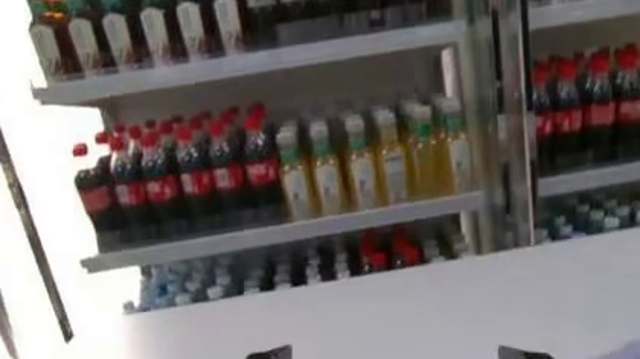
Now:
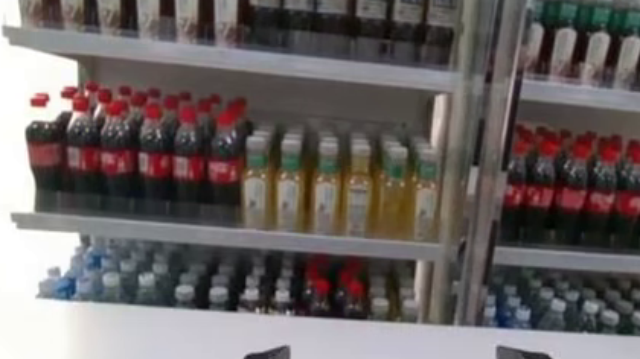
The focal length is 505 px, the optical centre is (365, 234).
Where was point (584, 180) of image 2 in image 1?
[609, 93]
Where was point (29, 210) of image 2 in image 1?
[95, 254]
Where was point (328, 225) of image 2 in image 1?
[371, 199]
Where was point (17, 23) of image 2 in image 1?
[43, 83]
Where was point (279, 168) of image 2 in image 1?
[313, 156]
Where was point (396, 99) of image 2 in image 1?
[406, 63]
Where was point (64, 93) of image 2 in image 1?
[98, 139]
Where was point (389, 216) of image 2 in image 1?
[427, 176]
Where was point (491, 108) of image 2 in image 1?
[502, 47]
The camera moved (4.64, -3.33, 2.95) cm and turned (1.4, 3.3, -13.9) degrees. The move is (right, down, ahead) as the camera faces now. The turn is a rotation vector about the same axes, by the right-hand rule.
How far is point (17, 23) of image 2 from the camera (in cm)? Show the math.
Same point in image 1: (43, 83)
Lens distortion: small
Without the rotation = (43, 83) rotated by (-1.4, -3.3, 13.9) degrees = (50, 13)
Disparity in x = 50 − 17 = 33 px
Pixels from centre = 50 − 365 = -315 px
Depth = (focal length × move right − pixels from centre × move ahead) / disparity = (505 × 4.64 − (-315) × 2.95) / 33 = (2343.2 − (-929.25)) / 33 = 3272.45 / 33 = 99.2 cm
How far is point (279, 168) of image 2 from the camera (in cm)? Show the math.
Same point in image 1: (313, 156)
Lens distortion: small
Without the rotation = (313, 156) rotated by (-1.4, -3.3, 13.9) degrees = (303, 154)
Disparity in x = 303 − 279 = 24 px
Pixels from centre = 303 − 365 = -62 px
Depth = (focal length × move right − pixels from centre × move ahead) / disparity = (505 × 4.64 − (-62) × 2.95) / 24 = (2343.2 − (-182.9)) / 24 = 2526.1 / 24 = 105.3 cm
